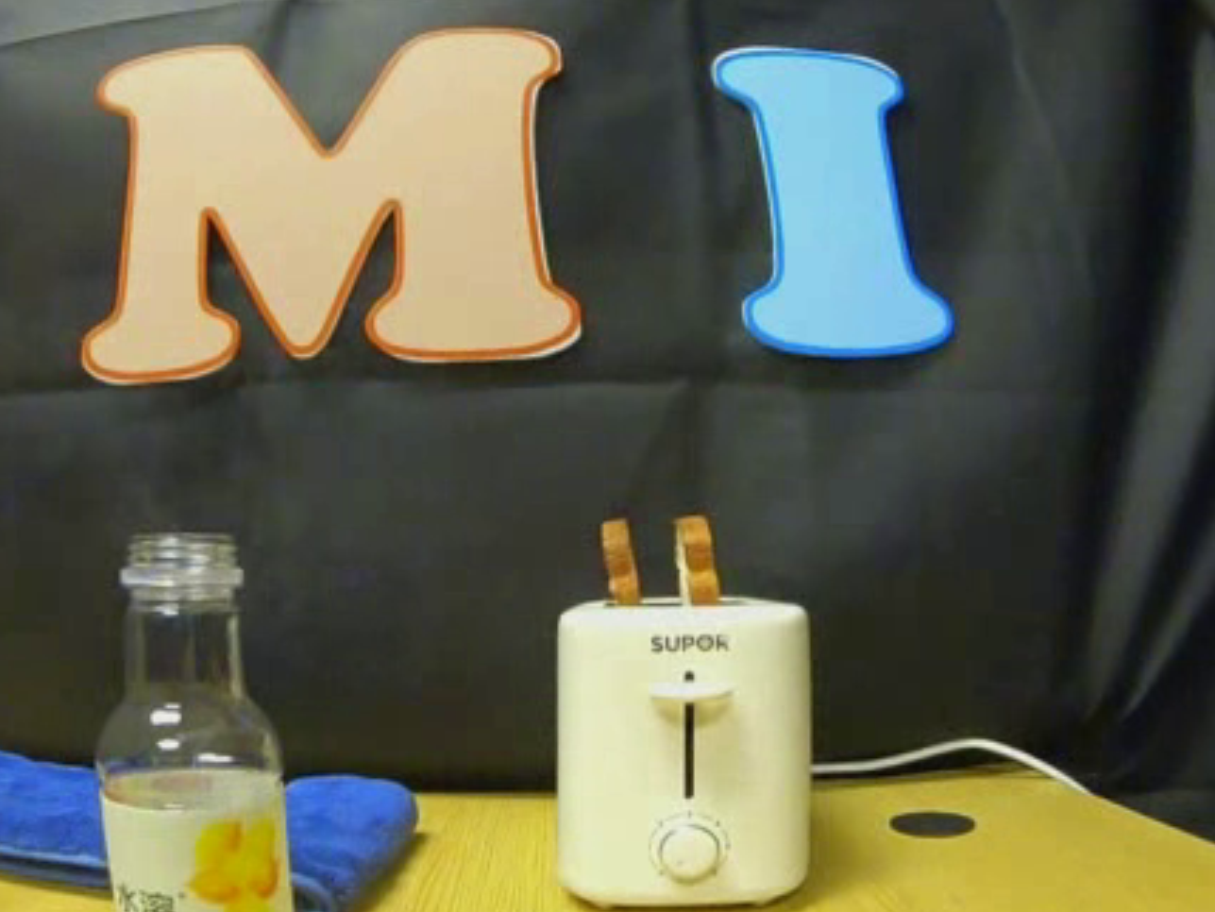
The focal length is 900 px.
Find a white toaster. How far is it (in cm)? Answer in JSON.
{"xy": [683, 768], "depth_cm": 43.1}
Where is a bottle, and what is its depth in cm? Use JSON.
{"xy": [191, 763], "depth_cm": 27.8}
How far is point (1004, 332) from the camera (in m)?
0.63
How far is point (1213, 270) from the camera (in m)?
0.58
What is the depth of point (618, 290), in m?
0.65
